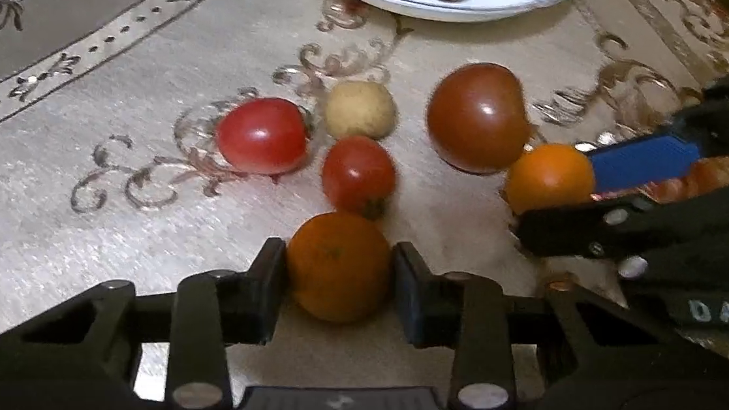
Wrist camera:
1. In the camera image, is it false that the small orange at (339, 267) isn't on the large dark tomato at (479, 118)'s right?
no
2. If I push the patterned cloth at (42, 78) from its left side, will it move away from the centre or toward the centre of the photo?
toward the centre
3. If a card slides sideways across the lens and the small orange at (339, 267) is still visible after the large dark tomato at (479, 118) is hidden, which side did the card come from, right or left?
right
4. Sweeping sideways from the photo's centre, which direction gets you to the patterned cloth at (42, 78) before you hit the edge, left or right?
left
